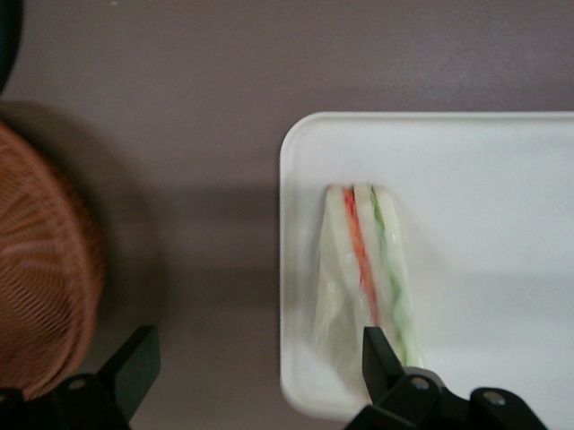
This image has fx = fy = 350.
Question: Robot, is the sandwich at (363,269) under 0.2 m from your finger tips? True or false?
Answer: True.

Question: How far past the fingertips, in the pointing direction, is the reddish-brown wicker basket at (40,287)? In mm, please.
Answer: 169 mm.

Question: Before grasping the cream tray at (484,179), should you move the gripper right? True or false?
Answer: True.

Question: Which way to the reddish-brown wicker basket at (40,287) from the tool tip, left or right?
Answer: Left.

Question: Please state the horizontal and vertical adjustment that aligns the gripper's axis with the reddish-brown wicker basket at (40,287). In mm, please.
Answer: 229 mm left and 42 mm down.

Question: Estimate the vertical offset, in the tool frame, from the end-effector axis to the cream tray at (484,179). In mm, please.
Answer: 65 mm up.

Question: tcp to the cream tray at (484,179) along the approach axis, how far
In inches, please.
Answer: 4 in.

